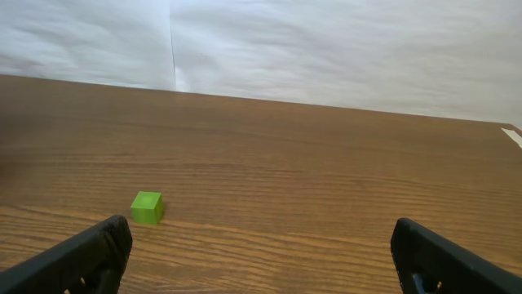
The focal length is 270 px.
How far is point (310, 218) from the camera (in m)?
0.334
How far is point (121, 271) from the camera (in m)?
0.093
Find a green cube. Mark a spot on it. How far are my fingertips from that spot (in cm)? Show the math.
Where the fingertips would meet: at (260, 232), depth ≈ 9.9 cm
Green cube: at (148, 207), depth ≈ 29.5 cm
Forward = object depth - fingertip depth = 29.5 - 9.9 = 19.6 cm
Right of the fingertips ≈ -12.4 cm
Down from the fingertips ≈ 3.4 cm
Distance = √(forward² + right² + down²) = √(19.6² + (-12.4)² + 3.4²) = 23.4 cm
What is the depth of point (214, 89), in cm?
63.6
